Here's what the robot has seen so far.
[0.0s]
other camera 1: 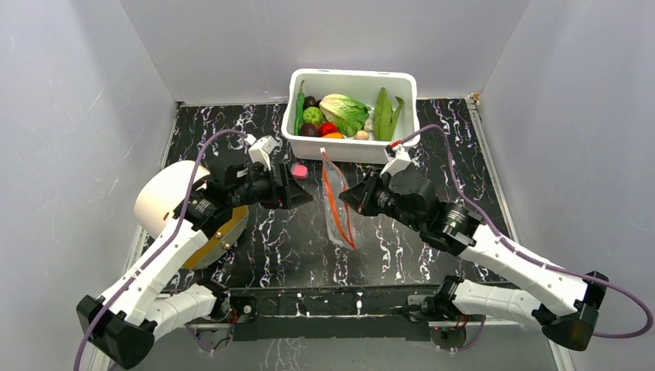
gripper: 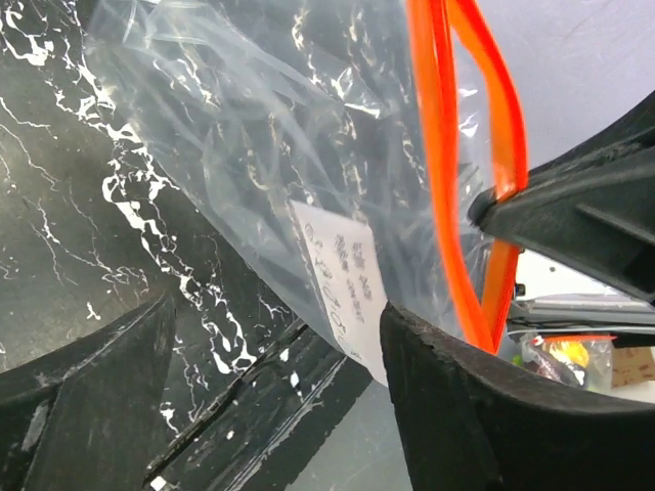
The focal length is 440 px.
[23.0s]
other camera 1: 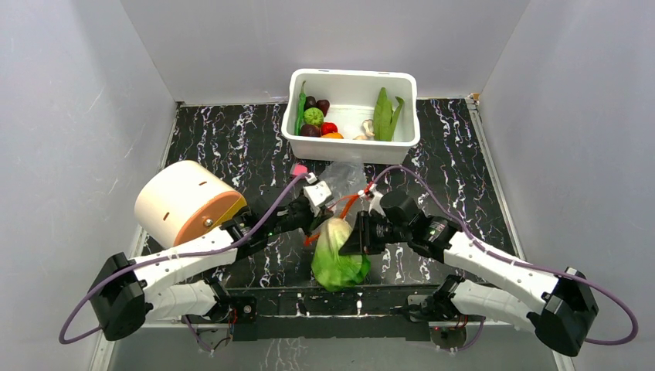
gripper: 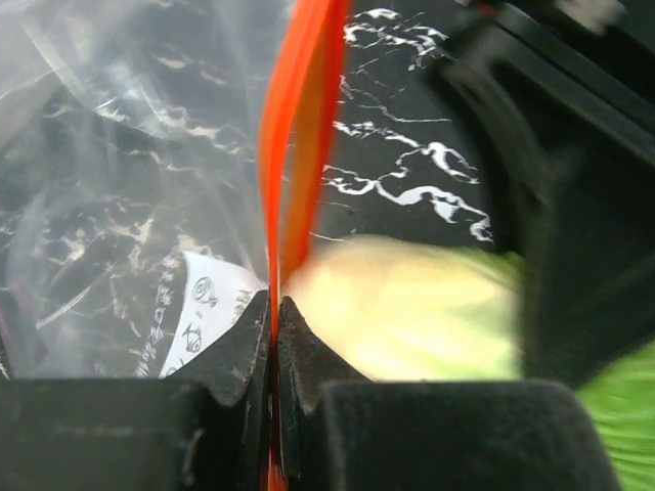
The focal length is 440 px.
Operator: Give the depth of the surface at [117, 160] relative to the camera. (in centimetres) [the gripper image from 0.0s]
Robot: 34.2
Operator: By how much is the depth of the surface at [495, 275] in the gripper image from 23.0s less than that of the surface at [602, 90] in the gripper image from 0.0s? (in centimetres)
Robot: 47.5
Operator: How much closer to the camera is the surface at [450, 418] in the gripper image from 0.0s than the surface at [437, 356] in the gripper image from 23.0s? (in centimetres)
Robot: 7.1
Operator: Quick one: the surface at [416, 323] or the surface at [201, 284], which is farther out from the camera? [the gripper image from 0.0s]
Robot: surface at [201, 284]
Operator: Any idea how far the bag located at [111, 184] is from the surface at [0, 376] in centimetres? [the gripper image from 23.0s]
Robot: 15.6
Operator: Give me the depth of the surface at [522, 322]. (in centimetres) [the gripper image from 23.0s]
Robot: 15.0
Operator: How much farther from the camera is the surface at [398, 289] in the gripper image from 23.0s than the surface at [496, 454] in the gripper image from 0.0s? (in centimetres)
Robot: 9.3
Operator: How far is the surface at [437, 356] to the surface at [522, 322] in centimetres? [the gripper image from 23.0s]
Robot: 2.9
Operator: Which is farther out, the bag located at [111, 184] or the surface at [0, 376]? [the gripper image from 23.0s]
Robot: bag located at [111, 184]
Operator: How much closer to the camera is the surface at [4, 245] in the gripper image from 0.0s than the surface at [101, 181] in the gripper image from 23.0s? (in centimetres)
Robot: 5.0
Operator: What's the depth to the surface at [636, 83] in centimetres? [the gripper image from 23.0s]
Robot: 11.1
